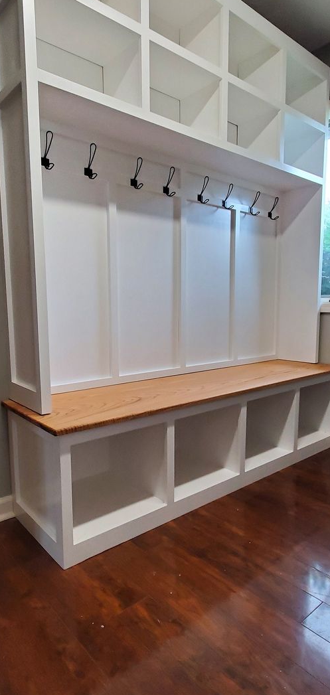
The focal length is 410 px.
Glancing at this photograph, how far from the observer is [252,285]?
2613 millimetres

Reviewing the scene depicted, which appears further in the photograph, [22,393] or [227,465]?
[227,465]

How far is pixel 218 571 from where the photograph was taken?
138 cm

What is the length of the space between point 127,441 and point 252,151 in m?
1.61

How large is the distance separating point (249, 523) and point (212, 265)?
1.38m

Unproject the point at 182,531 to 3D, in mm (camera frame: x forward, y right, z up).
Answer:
(1631, 71, -750)

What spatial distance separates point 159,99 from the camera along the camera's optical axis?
2047mm

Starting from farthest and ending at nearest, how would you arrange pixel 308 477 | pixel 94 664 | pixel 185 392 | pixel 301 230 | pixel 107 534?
pixel 301 230, pixel 308 477, pixel 185 392, pixel 107 534, pixel 94 664

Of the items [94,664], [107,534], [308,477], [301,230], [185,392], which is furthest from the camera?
[301,230]

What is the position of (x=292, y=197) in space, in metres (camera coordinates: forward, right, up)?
(2.67, 0.84, 0.98)

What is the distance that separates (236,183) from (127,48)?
0.96 metres

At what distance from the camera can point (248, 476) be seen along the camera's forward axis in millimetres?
2026

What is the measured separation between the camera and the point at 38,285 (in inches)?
54.4

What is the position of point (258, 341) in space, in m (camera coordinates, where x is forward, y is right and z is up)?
(2.71, 0.63, 0.04)

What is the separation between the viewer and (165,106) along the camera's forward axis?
206cm

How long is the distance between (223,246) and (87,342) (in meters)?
1.05

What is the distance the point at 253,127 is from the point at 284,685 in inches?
97.0

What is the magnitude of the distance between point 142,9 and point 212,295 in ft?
4.29

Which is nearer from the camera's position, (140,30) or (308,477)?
(140,30)

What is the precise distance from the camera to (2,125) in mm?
1543

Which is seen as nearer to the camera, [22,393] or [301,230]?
[22,393]

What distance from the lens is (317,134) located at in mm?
2531

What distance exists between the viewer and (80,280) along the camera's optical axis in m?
1.81
